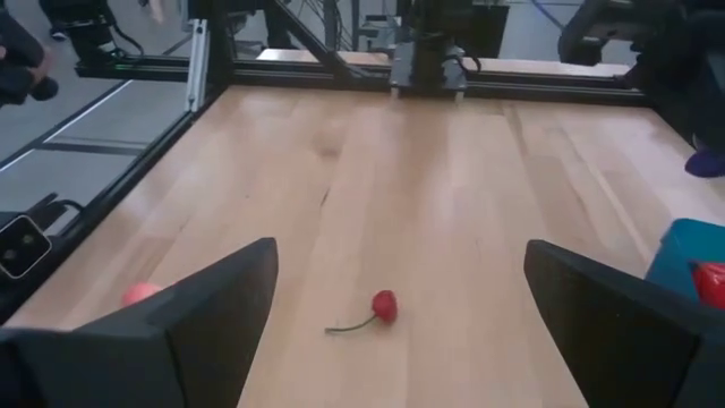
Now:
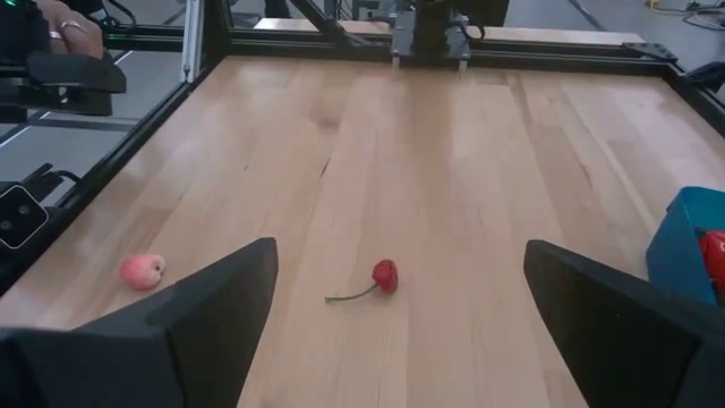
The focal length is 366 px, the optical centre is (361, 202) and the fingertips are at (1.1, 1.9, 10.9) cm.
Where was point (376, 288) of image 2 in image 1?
[375, 319]
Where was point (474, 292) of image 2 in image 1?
[473, 323]
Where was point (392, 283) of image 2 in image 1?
[392, 314]
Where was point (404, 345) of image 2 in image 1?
[404, 377]
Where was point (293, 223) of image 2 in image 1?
[294, 252]
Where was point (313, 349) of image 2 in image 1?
[312, 381]
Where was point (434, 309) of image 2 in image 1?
[433, 341]
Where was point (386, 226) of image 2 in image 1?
[386, 255]
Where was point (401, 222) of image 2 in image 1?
[400, 252]
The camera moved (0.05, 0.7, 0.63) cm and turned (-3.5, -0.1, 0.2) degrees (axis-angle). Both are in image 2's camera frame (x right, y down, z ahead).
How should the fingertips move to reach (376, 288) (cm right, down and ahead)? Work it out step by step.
In image 1: (375, 319)
Lens distortion: small
Without the rotation = (375, 319) rotated by (3.5, 0.1, -0.2) degrees = (376, 295)
Parallax in y = 295 - 288 = 7 px, too small to triangulate
Depth by eye ≈ 30.0 cm
Right of the camera = (x - centre x) · depth / focal length = (376 - 361) · 30.0 / 366 = 1.2 cm
Down from the camera = (y - centre y) · depth / focal length = (288 - 202) · 30.0 / 366 = 7.0 cm
Offset = (right, down, depth) - fingertips = (1.2, 7.0, 30.0) - (1.1, 1.9, 10.9) = (0.1, 5.1, 19.1) cm
If I closed now, would that point be between the fingertips? no
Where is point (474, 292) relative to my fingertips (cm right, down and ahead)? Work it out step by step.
In image 1: (473, 323)
Lens distortion: small
Without the rotation = (473, 323) rotated by (3.5, 0.1, -0.2) degrees = (472, 298)
Parallax in y = 298 - 292 = 6 px, too small to triangulate
Depth by eye ≈ 29.7 cm
Right of the camera = (x - centre x) · depth / focal length = (474 - 361) · 29.7 / 366 = 9.2 cm
Down from the camera = (y - centre y) · depth / focal length = (292 - 202) · 29.7 / 366 = 7.3 cm
Offset = (right, down, depth) - fingertips = (9.2, 7.3, 29.7) - (1.1, 1.9, 10.9) = (8.1, 5.4, 18.8) cm
If I closed now, would that point be between the fingertips? no
